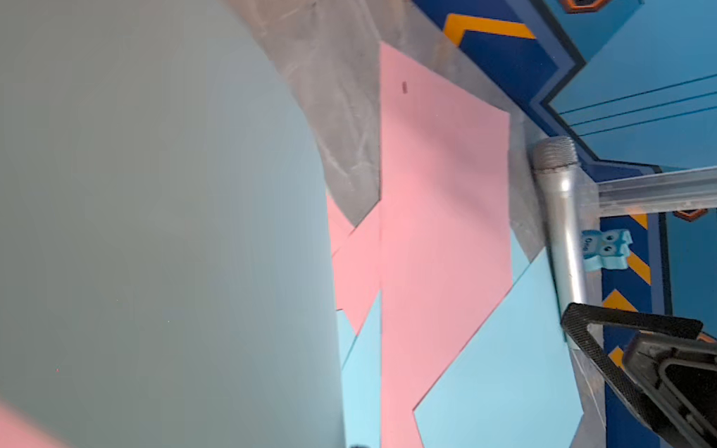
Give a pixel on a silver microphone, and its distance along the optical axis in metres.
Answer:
(564, 223), 0.547 metres

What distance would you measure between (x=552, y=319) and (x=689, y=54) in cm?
29.3

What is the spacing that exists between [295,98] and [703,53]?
419 millimetres

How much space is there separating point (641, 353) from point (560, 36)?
0.33 metres

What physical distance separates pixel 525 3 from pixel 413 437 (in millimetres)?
350

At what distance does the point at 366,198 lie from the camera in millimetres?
331

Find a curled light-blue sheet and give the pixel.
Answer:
(17,118)

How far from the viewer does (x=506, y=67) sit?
50.6 cm

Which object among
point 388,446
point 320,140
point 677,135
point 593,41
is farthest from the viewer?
point 677,135

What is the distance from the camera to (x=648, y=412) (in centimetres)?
29.3

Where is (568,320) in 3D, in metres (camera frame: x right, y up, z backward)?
(0.129, -0.055, -0.298)

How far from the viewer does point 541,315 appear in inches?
21.11

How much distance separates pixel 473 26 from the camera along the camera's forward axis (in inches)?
17.62

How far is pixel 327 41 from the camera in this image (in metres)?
0.31

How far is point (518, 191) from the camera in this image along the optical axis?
52.0 cm

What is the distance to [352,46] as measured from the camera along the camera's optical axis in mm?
332

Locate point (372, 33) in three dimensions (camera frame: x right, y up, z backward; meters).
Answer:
(0.010, 0.134, -0.350)

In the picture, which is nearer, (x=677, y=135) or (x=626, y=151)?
(x=677, y=135)

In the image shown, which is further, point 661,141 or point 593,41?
point 661,141
